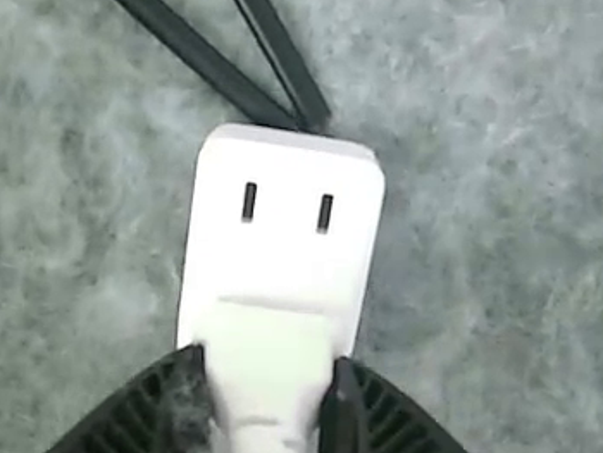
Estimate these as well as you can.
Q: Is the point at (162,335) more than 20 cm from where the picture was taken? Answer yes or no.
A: No
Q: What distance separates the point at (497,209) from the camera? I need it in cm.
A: 14.4
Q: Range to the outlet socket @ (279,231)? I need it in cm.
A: 12.4
